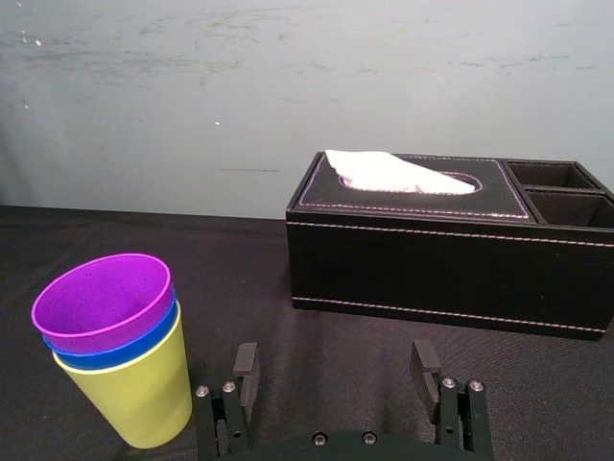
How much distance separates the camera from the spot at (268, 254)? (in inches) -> Depth: 15.6 inches.
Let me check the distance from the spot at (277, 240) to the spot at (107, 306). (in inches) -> Close to 8.6 inches.
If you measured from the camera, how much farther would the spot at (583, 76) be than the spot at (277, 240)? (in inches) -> The spot at (583, 76) is farther by 4.4 inches.
